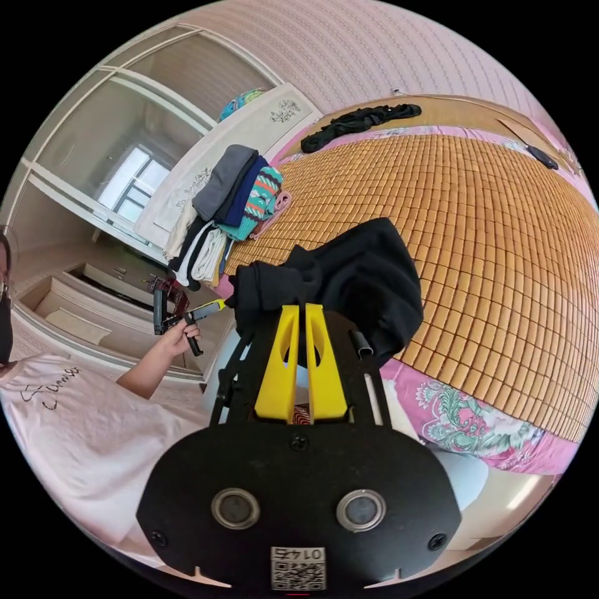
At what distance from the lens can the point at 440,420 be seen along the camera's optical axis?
214 mm

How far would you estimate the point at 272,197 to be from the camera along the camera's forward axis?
68.8 centimetres

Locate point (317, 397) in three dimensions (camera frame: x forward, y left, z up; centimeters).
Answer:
(6.2, -0.6, -3.6)

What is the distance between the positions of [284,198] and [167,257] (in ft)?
2.092

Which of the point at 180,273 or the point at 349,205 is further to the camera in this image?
the point at 180,273

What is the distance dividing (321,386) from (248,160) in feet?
2.665

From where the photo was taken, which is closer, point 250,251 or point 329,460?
point 329,460

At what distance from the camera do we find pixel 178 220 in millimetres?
705

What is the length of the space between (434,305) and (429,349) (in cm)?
8.8

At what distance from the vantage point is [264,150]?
109.8 cm

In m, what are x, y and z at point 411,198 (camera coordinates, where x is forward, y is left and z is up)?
(0.390, -0.317, 0.308)

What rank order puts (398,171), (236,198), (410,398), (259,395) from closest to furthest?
(259,395) → (410,398) → (398,171) → (236,198)

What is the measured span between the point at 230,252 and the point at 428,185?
93.9 centimetres

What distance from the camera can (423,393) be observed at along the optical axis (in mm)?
256

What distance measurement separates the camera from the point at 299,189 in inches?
28.99

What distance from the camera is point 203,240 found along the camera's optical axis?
751mm

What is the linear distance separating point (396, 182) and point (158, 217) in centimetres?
135.3

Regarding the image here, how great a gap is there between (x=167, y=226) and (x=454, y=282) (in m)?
1.462

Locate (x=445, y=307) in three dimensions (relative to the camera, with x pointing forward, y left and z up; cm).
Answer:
(27.4, -28.3, -0.5)

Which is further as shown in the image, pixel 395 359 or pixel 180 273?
pixel 180 273

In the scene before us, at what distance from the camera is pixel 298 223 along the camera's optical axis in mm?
629

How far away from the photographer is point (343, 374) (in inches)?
2.77

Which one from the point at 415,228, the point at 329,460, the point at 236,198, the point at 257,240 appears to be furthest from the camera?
the point at 257,240
